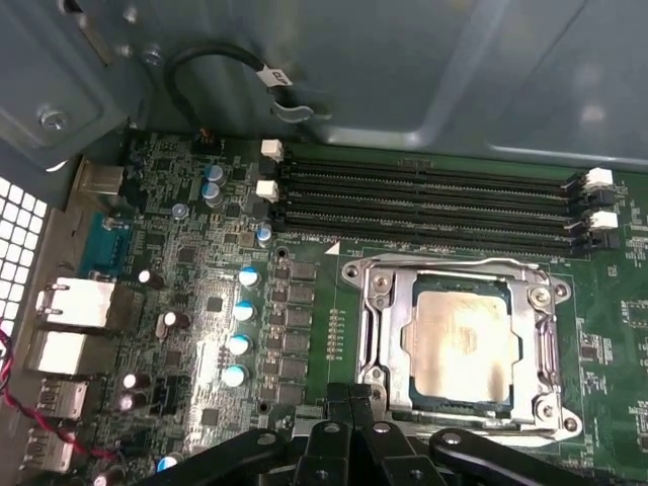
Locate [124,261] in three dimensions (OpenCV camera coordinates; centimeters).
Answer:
(-8.9, 0.6, 17.9)

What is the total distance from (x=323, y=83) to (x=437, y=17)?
0.173ft

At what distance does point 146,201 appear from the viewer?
18.8cm

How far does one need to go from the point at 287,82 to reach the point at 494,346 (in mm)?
137

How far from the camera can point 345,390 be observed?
0.483 feet

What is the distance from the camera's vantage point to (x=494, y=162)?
0.194 m

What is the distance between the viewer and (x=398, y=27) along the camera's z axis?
0.132 m

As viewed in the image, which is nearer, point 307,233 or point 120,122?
point 120,122

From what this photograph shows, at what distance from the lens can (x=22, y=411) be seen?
14.0 cm

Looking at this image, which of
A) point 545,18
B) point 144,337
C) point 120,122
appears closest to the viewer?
point 545,18

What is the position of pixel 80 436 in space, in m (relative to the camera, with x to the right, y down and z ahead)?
(-0.091, 0.071, 0.149)

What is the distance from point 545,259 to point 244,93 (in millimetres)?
153

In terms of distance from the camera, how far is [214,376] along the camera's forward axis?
0.167 meters

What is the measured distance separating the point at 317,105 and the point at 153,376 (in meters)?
0.136

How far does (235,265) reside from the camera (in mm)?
180

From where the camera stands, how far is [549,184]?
190mm

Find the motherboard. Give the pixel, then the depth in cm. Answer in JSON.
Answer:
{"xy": [203, 264], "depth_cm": 18.0}
